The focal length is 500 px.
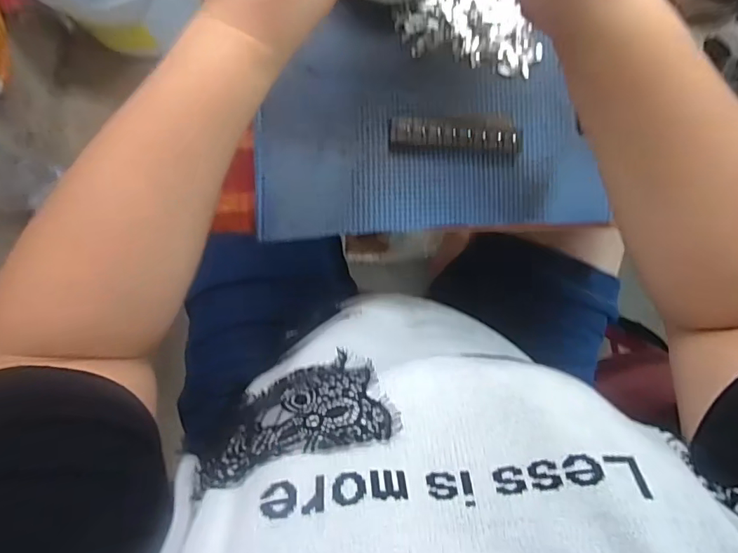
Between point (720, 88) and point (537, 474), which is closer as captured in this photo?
point (537, 474)

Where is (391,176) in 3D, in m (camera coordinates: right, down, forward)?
(0.017, -0.075, 0.372)

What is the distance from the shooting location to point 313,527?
0.198 metres

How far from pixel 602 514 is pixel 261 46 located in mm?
269

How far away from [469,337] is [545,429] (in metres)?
0.215

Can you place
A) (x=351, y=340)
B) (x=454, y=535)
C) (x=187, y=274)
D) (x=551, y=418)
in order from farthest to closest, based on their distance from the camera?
(x=351, y=340), (x=187, y=274), (x=551, y=418), (x=454, y=535)

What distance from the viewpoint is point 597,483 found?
20.9cm

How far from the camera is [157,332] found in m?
0.287

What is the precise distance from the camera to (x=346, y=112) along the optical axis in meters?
0.365

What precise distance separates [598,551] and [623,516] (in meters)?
0.017

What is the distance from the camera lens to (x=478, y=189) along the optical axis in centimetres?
37.8

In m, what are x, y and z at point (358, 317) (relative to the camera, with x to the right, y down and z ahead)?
(-0.009, 0.033, 0.400)

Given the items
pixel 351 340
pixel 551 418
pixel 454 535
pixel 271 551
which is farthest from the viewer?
pixel 351 340

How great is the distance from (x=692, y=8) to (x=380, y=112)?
216 millimetres

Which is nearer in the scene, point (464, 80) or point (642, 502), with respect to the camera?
point (642, 502)

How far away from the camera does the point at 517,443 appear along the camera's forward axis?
235 millimetres

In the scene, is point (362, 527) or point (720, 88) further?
point (720, 88)

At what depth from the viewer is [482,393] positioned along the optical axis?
0.848 feet

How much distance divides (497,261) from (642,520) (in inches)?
16.45

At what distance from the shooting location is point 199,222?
0.935 feet

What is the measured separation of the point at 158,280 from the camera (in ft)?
0.899

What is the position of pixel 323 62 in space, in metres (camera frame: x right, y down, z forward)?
(-0.034, -0.156, 0.362)

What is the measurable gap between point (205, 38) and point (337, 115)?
0.130 meters
